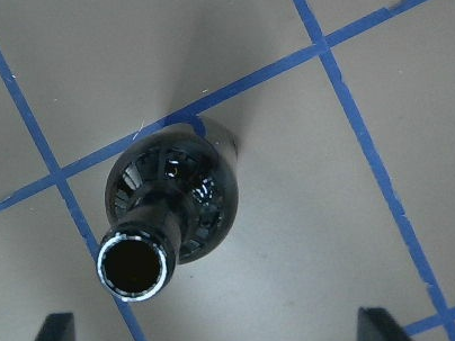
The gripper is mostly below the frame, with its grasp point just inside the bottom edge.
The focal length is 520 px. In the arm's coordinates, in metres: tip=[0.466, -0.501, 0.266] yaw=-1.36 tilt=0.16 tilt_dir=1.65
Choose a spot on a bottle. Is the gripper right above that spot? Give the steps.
Bottle: pixel (170, 227)
Going straight down, the gripper lands at: (232, 229)
Offset right in the image ≈ -0.020 m
Offset up in the image ≈ 0.021 m
Image right, in the arm's axes = (cos(yaw), sin(yaw)) = (cos(-1.36), sin(-1.36)) = (0.209, -0.978)
Image up, in the arm's axes = (-sin(yaw), cos(yaw)) = (0.978, 0.209)
Move = offset right × image right + offset up × image up = -0.020 × (0.209, -0.978) + 0.021 × (0.978, 0.209) = (0.016, 0.024) m
New position = tip + move = (0.466, -0.501) + (0.016, 0.024) = (0.482, -0.477) m
Length of the move = √(0.016² + 0.024²) = 0.029 m
Lined up (within 0.02 m)? 0.029 ≥ 0.02, so no
